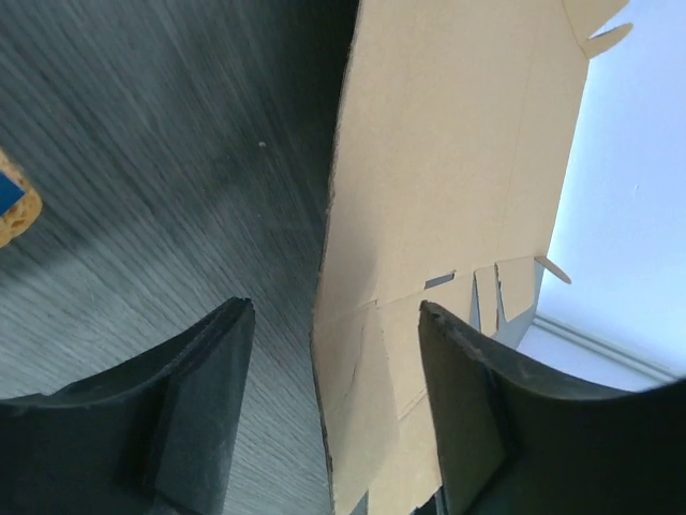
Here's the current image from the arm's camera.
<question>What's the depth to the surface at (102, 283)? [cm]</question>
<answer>15.3 centimeters</answer>
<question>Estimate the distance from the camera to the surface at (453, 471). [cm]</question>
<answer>10.6 centimeters</answer>
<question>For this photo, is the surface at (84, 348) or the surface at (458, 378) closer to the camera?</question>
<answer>the surface at (458, 378)</answer>
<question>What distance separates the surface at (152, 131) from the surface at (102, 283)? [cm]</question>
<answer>5.8 centimeters</answer>
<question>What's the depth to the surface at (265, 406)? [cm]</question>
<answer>26.2 centimeters</answer>
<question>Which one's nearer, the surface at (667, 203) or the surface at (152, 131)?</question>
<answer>the surface at (152, 131)</answer>
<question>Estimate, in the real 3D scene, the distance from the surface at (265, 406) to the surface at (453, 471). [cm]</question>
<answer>17.8 centimeters</answer>
